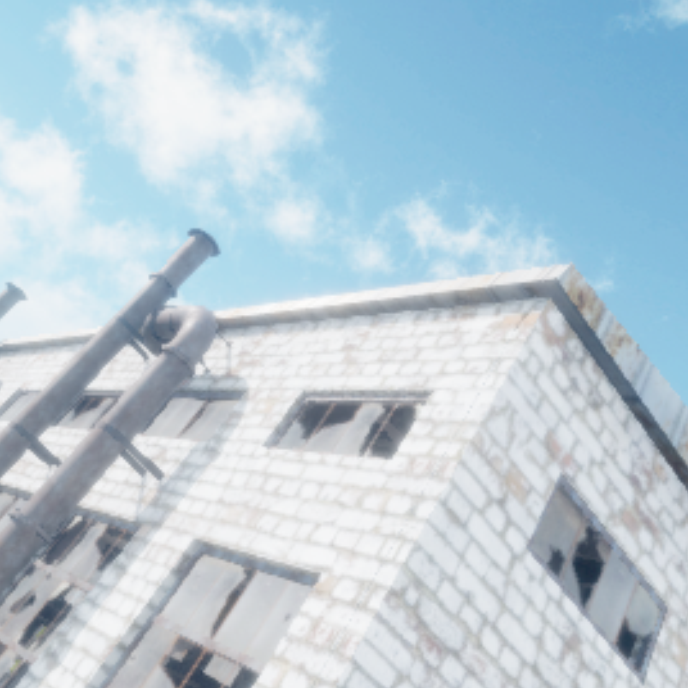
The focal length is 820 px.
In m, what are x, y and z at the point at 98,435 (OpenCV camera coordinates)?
(-3.68, 1.31, 13.38)

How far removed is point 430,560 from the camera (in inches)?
353

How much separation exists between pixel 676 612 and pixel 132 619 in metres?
7.19

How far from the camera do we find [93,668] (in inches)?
438

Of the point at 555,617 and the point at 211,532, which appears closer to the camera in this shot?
the point at 555,617

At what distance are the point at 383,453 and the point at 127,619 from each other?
757 cm

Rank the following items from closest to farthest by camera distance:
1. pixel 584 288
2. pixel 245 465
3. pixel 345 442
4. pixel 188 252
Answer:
pixel 584 288 → pixel 245 465 → pixel 345 442 → pixel 188 252

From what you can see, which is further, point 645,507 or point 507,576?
point 645,507

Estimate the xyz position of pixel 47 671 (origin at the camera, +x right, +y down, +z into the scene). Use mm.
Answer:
(-3714, 4079, 11797)

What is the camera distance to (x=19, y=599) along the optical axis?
51.2 feet

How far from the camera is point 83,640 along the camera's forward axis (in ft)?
38.6

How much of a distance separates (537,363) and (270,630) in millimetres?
20052

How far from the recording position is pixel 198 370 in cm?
1622

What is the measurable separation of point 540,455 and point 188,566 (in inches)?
193

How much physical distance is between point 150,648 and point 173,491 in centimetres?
213

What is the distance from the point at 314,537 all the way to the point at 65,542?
7.69 meters

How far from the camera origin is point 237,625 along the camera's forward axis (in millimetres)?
27060

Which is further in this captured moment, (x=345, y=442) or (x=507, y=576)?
(x=345, y=442)

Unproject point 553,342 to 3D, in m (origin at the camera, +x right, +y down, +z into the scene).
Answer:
(2.67, -0.02, 10.35)

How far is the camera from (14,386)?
954 inches

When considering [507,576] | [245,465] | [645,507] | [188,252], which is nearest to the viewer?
[507,576]

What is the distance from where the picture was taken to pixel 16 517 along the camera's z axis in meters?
12.7

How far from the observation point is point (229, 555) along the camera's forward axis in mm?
11227
